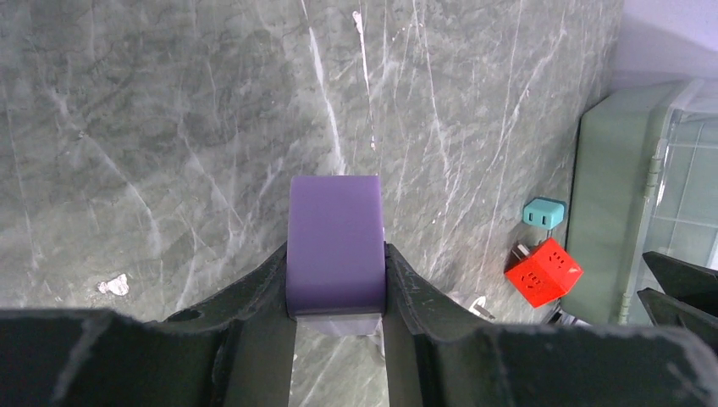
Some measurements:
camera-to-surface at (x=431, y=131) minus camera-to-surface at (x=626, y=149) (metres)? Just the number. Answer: -0.203
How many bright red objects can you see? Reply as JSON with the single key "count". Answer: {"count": 1}
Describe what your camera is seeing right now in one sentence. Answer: A black gripper holds a purple rectangular block over a grey marbled surface, with a small teal object, a red cube-like object and a grey-green container with a clear panel off to the right.
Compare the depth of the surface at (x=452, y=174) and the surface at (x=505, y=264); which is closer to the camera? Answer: surface at (x=452, y=174)
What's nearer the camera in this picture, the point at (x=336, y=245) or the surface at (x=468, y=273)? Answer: point at (x=336, y=245)
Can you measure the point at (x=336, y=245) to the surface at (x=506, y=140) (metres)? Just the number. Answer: 0.360
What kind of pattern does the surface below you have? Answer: Grey marbling with pale veins
